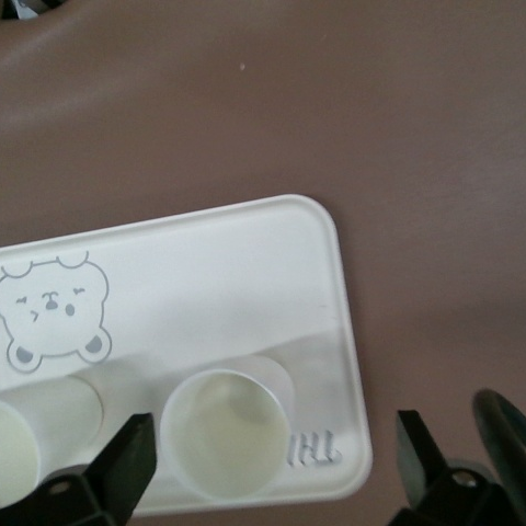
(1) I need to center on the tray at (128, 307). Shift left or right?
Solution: left
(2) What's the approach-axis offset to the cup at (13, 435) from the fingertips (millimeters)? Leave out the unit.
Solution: 99
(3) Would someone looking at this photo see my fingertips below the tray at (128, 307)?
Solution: yes
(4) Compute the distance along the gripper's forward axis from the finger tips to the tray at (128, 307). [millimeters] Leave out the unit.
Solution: 172
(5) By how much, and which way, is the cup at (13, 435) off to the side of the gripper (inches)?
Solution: 6.8 left
